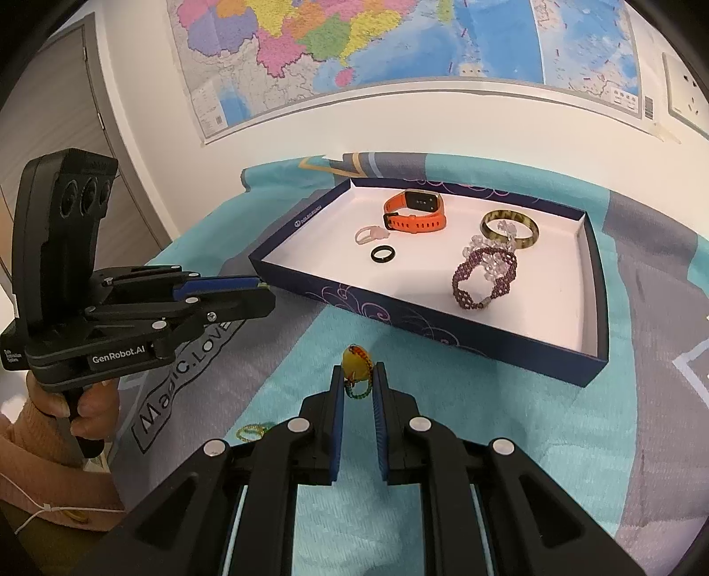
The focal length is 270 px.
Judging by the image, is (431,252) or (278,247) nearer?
(431,252)

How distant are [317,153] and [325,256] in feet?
0.934

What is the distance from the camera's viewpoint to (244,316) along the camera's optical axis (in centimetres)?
14.3

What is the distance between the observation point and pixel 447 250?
0.235 m

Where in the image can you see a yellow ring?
(354, 357)

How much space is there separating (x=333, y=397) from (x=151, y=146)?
4.244ft

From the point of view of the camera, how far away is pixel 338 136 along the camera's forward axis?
0.385 metres

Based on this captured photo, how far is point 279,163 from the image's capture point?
18.65 inches

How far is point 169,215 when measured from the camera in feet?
3.643

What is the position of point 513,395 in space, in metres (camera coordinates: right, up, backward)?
(0.093, -0.053, -0.135)

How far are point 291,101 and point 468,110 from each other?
12.06 inches

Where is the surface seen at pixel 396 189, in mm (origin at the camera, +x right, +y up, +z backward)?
(49, 144, -312)

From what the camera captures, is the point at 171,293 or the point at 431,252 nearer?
the point at 171,293

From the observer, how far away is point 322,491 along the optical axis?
122mm

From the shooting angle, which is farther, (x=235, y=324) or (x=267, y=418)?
(x=235, y=324)

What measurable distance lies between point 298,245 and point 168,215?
1293 mm

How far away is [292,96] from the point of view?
362 mm

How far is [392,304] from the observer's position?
172 mm
